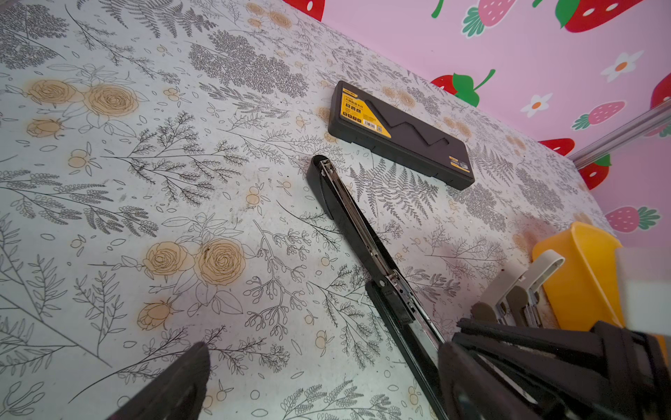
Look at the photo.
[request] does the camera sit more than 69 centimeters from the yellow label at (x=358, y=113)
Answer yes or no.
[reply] no
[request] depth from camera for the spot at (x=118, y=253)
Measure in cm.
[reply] 17.6 centimeters.
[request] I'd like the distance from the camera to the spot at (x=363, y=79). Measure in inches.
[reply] Approximately 16.7 inches.
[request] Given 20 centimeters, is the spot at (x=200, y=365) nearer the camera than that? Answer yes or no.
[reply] yes
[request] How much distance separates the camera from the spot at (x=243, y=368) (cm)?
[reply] 17.6 centimeters or so.
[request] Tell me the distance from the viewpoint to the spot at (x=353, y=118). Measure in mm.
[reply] That's 319 millimeters.
